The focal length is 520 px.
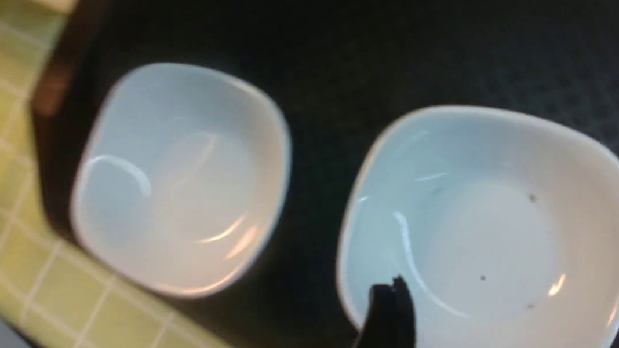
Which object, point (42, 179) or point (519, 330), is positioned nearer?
point (519, 330)

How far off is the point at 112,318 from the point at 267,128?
15.2 centimetres

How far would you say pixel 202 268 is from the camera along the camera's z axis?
0.289 meters

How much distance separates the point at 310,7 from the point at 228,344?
196mm

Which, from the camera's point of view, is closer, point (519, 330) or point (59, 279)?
point (519, 330)

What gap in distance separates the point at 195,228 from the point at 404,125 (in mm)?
132

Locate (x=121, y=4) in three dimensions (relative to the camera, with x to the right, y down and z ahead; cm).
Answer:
(-11.6, -10.5, 33.4)

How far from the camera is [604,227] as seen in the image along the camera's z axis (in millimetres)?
230

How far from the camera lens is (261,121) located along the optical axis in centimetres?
28.2

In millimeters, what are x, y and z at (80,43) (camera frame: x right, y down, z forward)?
(-138, -79, 325)

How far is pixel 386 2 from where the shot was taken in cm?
28.3

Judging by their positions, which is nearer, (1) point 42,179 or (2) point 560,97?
(2) point 560,97

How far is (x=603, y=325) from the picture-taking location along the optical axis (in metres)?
0.221

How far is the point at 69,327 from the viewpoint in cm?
32.9

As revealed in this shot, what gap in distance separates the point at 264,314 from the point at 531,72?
186mm

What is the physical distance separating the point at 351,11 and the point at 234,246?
14.4 cm

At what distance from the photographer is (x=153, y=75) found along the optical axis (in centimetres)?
30.4

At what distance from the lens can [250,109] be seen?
286mm

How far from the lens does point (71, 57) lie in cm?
32.5

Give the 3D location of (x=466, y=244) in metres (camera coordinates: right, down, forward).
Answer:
(0.077, 0.035, 0.256)

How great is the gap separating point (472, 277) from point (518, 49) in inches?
4.52
